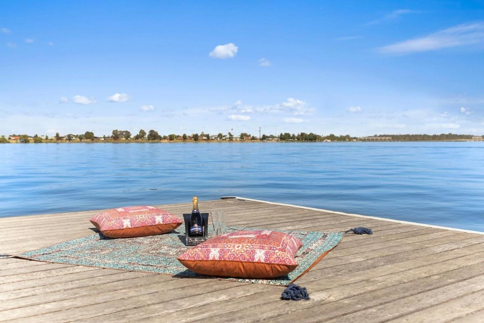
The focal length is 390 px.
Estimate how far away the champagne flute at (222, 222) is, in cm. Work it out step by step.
Edge pixels: (221, 211), (221, 234)
True size ≈ 27.5 cm
Size in pixels = 234 − 211 = 23 px
Depth = focal length × true size / size in pixels = 390 × 27.5 / 23 = 466.3 cm
